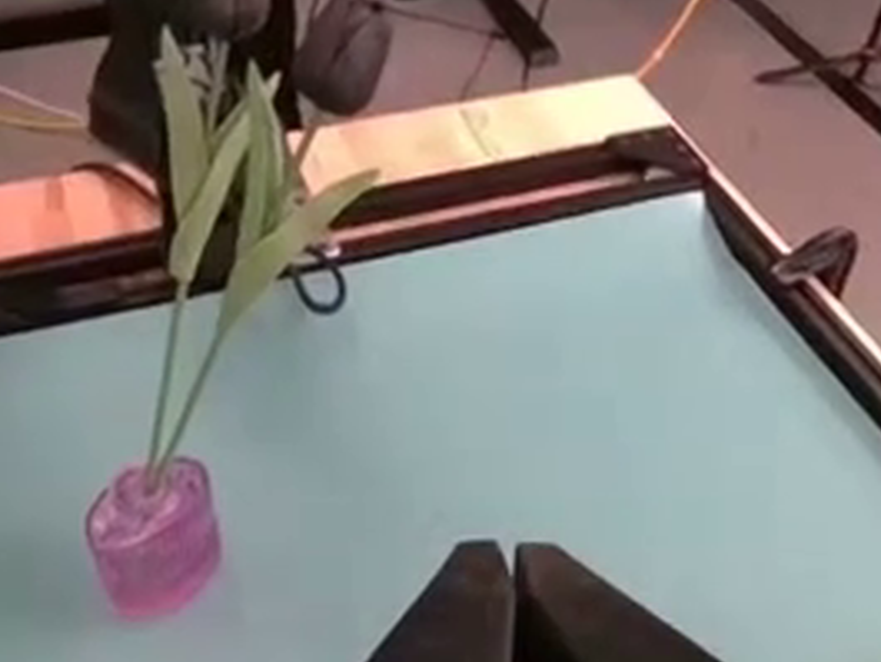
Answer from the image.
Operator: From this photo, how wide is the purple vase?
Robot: 64 millimeters.
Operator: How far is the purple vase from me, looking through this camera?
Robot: 537 millimeters.
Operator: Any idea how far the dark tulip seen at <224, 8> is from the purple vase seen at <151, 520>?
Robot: 294 millimeters.
